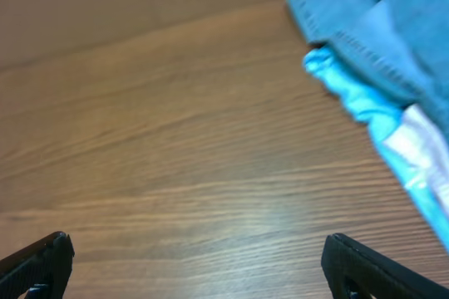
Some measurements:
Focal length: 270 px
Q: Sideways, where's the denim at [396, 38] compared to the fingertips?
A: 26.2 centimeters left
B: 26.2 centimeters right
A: B
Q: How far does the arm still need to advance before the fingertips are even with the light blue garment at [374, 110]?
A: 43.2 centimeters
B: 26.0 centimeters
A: B
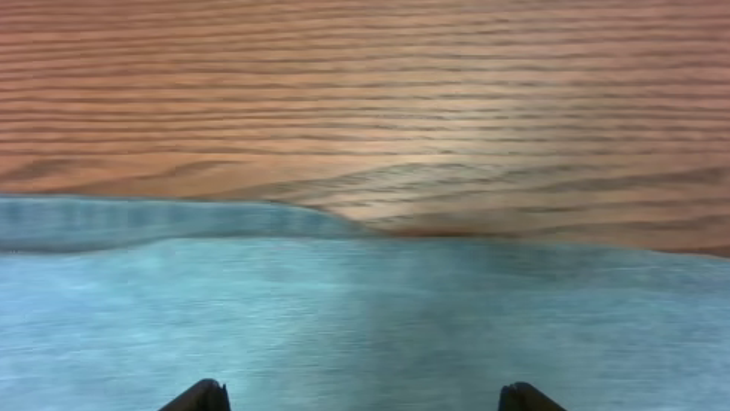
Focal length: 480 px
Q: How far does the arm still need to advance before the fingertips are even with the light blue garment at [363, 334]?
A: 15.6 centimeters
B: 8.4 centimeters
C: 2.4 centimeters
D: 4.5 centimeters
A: B
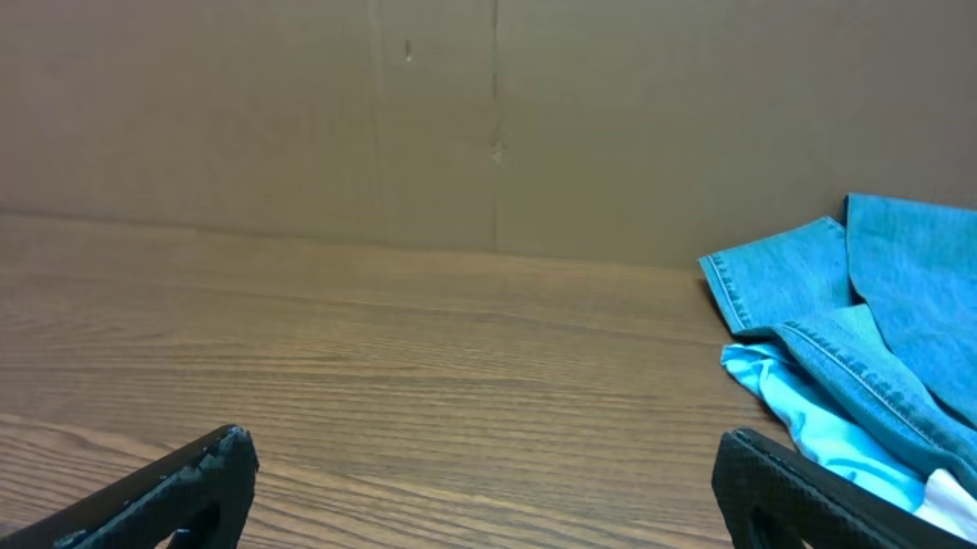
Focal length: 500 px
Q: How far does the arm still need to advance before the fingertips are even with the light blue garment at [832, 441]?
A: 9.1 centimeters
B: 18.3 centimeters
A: B
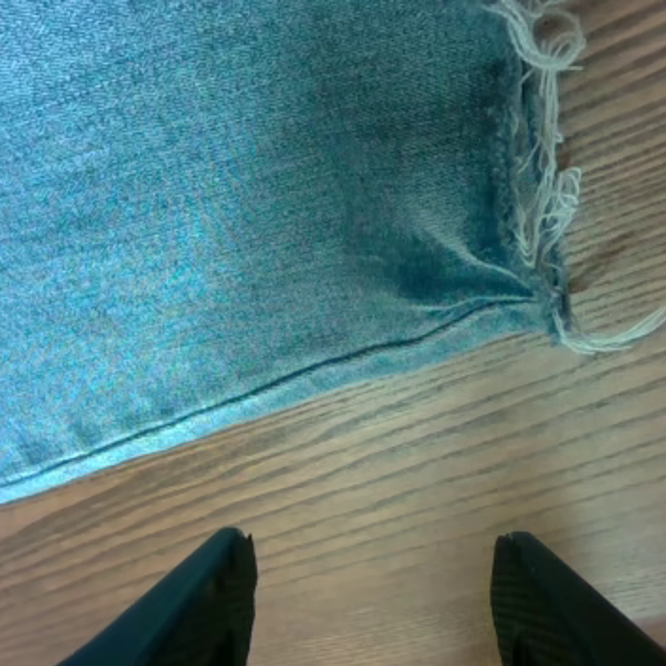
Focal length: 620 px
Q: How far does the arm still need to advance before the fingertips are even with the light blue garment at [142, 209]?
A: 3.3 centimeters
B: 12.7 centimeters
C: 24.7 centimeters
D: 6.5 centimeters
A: D
